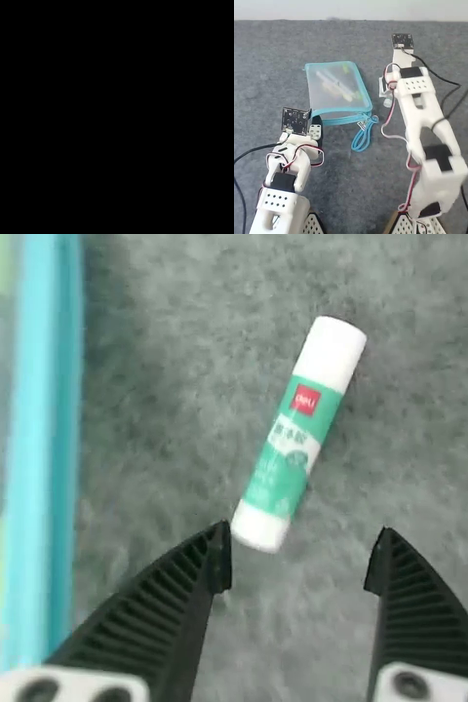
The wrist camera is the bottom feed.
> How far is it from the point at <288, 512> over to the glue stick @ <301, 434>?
1.1 inches
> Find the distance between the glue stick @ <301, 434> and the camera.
6.2 inches
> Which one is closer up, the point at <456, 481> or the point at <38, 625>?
the point at <38, 625>
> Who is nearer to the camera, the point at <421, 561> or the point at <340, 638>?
the point at <421, 561>
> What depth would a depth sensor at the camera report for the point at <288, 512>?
6.3 inches
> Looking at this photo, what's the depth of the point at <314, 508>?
6.9 inches
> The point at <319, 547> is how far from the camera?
6.9 inches
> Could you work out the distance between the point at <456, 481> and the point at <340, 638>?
3.1 inches
